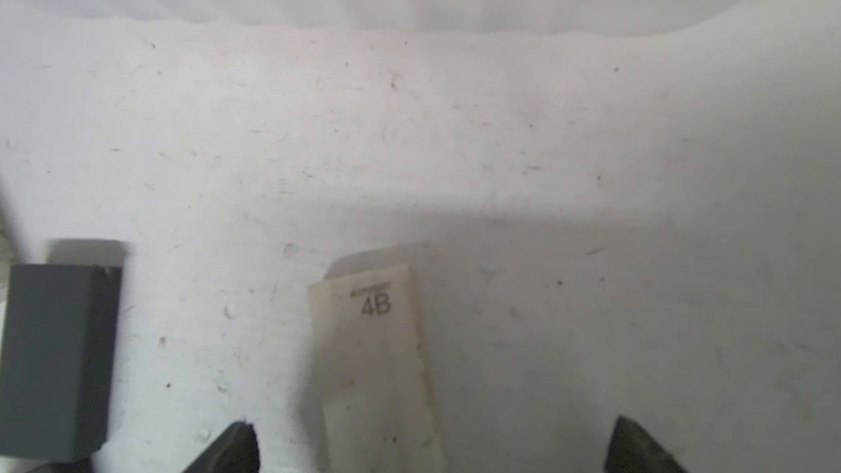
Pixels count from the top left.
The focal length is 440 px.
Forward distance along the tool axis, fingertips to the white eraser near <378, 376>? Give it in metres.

0.010 metres

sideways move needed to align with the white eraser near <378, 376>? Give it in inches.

0.5 inches left

